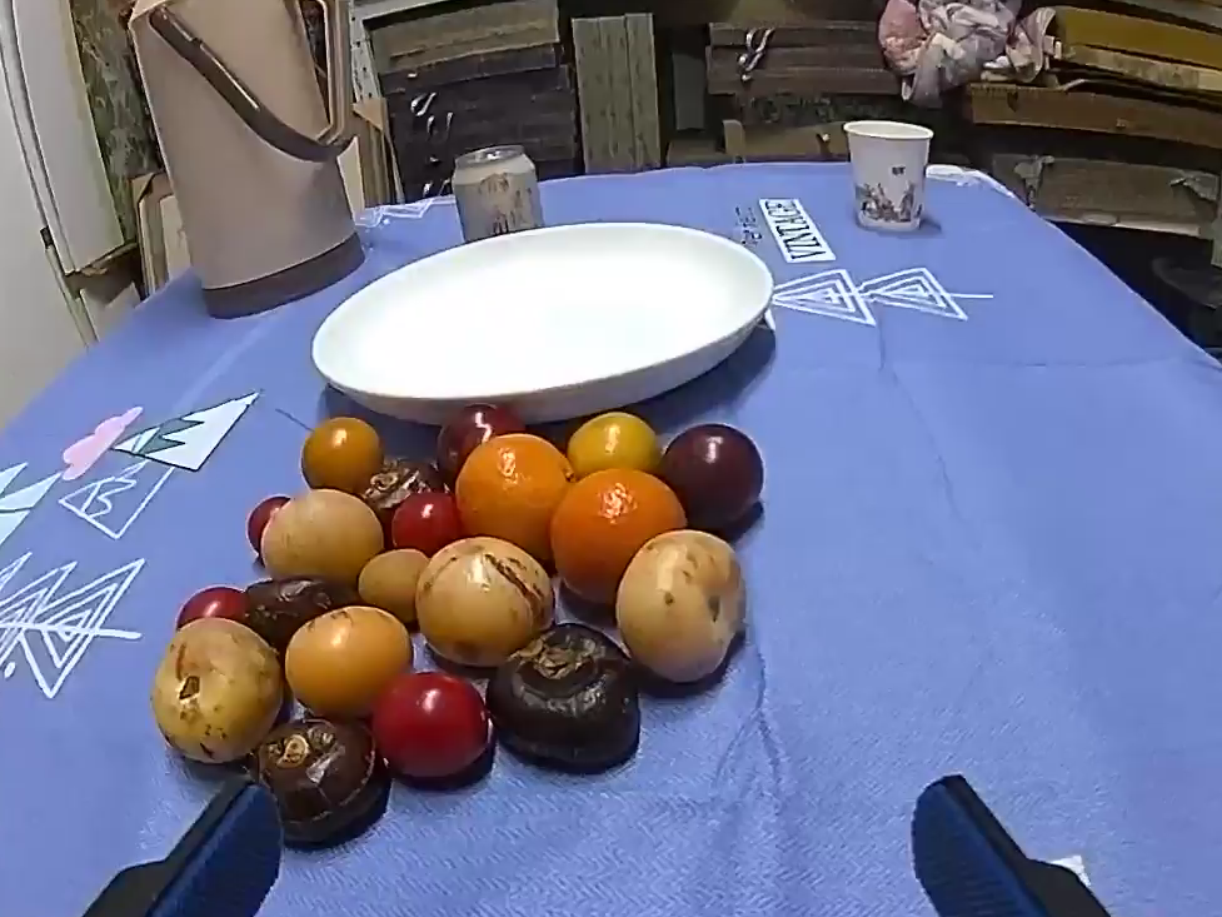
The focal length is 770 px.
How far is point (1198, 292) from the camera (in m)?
1.119
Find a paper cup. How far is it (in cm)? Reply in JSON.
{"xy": [887, 150], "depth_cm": 49.8}
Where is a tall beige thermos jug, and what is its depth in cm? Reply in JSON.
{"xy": [247, 128], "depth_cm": 50.0}
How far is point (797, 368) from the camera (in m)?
0.378
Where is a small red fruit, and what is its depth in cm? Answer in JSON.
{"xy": [428, 727], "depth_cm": 20.6}
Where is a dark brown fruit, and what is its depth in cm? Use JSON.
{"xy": [567, 693], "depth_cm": 21.3}
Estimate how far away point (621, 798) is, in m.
0.204
